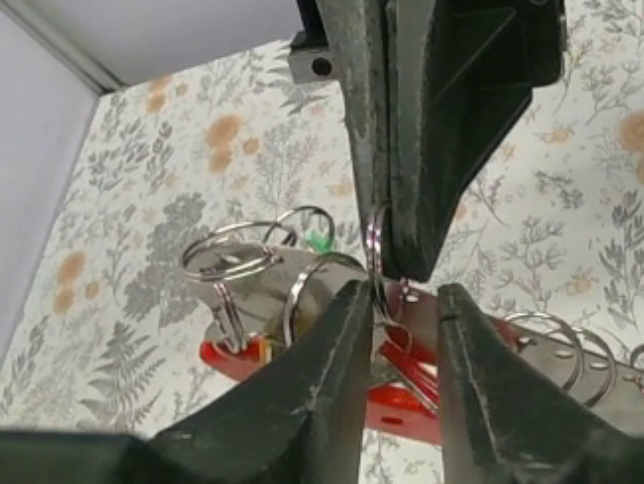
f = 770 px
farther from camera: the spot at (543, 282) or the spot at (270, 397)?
The spot at (543, 282) is deeper.
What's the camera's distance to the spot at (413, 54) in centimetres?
Its depth is about 15.1 cm.
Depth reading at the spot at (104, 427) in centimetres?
Its depth is about 72.1 cm.
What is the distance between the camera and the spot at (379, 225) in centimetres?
Roughly 14.9 cm from the viewpoint.
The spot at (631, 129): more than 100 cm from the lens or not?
No.
